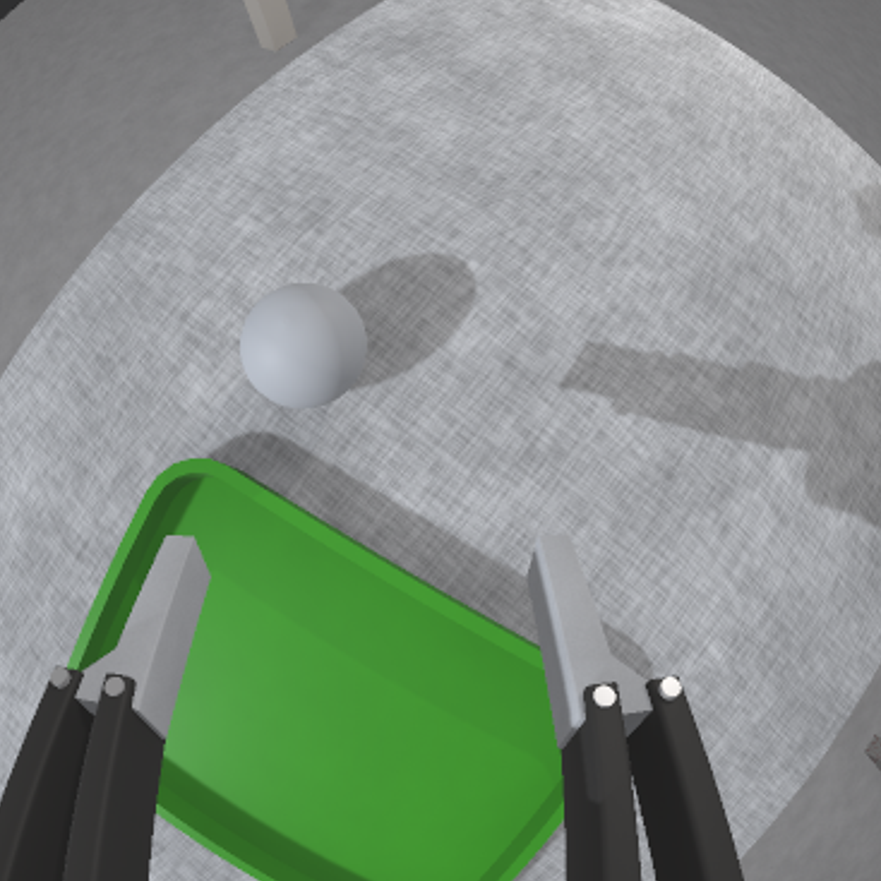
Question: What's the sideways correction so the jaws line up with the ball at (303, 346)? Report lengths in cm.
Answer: Left: 2.8 cm

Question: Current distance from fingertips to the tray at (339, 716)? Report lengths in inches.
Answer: 5.3 in

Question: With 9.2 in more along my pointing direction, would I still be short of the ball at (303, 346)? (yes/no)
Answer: No

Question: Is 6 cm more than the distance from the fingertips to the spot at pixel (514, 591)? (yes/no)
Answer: No

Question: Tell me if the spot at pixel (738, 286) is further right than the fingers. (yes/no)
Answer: Yes

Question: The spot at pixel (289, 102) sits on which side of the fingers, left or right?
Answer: Left

